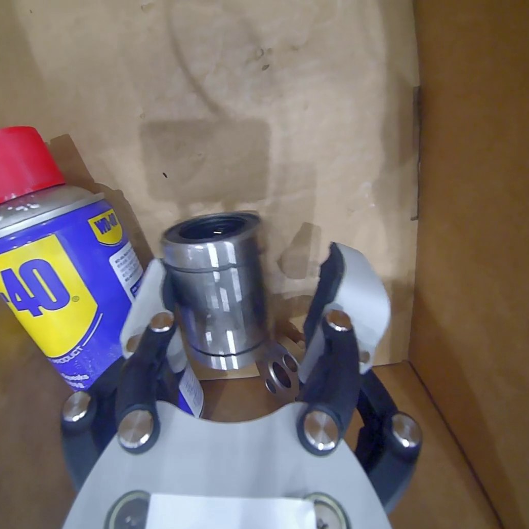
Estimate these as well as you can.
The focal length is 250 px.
need width of the cylinder at pixel (212, 256) I'd estimate 3.9cm.
Estimate the distance that separates the cylinder at pixel (212, 256) and the spray can at pixel (53, 248). Roughly 6.4cm.
How far does the cylinder at pixel (212, 256) extend at its longest? Roughly 7.9cm at its longest.
what depth is the cylinder at pixel (212, 256) at Roughly 9.7cm.
Give me the range from the camera to the spray can at pixel (53, 248). 9.7cm from the camera.
